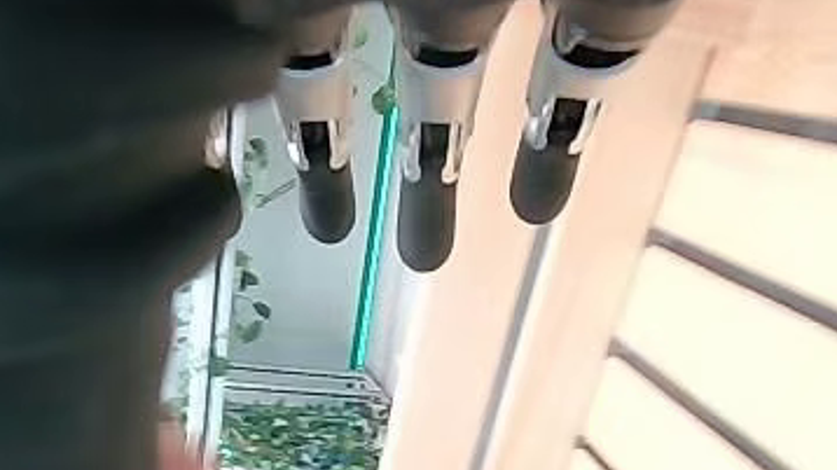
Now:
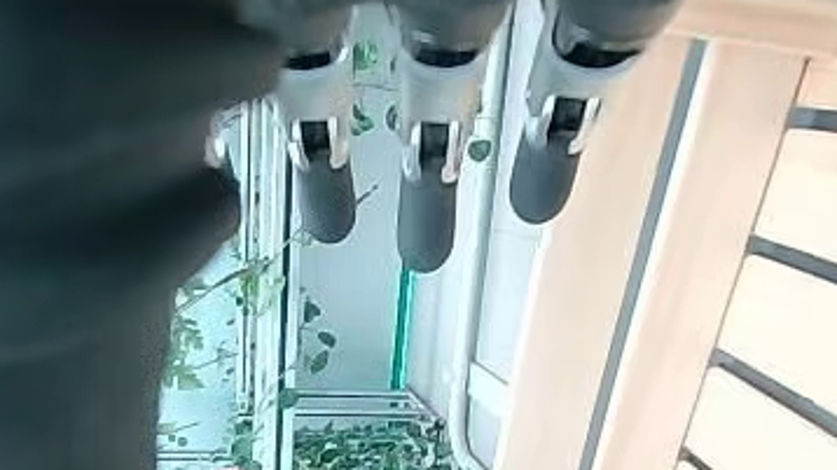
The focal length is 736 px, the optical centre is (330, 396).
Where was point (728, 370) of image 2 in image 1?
[625, 360]
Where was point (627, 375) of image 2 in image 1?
[526, 359]
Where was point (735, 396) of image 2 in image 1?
[629, 386]
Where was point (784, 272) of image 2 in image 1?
[680, 264]
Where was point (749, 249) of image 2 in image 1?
[649, 240]
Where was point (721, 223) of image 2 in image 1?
[621, 215]
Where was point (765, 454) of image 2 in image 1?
[650, 444]
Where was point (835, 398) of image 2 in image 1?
[714, 391]
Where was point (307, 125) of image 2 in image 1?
on the gripper
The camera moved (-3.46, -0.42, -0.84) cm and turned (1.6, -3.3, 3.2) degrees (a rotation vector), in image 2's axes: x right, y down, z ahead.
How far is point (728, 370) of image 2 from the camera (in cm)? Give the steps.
Match in image 1: (625, 360)
Lens distortion: small
Corrected for the turn = (625, 360) rotated by (-1.6, 3.3, -3.2) degrees = (673, 362)
Shift in x = 673 − 728 = -55 px
Pixels from centre = 673 − 330 = 343 px
Depth = (focal length × move right − pixels from centre × move ahead) ÷ shift = (736 × (-3.46) − 343 × (-0.84)) ÷ (-55) = (-2546.56 − (-288.12)) ÷ (-55) = -2258.44 ÷ (-55) = 41.1 cm
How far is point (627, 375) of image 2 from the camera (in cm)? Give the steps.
Match in image 1: (526, 359)
Lens distortion: small
Corrected for the turn = (526, 359) rotated by (-1.6, 3.3, -3.2) degrees = (570, 367)
Shift in x = 570 − 627 = -57 px
Pixels from centre = 570 − 330 = 240 px
Depth = (focal length × move right − pixels from centre × move ahead) ÷ shift = (736 × (-3.46) − 240 × (-0.84)) ÷ (-57) = (-2546.56 − (-201.6)) ÷ (-57) = -2344.96 ÷ (-57) = 41.1 cm
